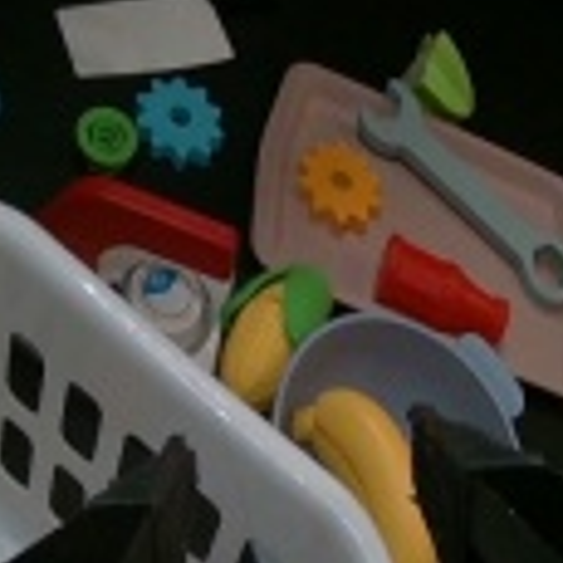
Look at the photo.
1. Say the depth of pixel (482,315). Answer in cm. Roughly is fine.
46 cm.
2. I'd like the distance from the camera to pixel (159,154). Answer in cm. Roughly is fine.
49 cm.
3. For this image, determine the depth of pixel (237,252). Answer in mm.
457 mm.
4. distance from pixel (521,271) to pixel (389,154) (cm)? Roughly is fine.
11 cm.
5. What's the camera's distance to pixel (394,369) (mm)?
411 mm.
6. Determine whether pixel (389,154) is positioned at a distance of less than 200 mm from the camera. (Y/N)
N.
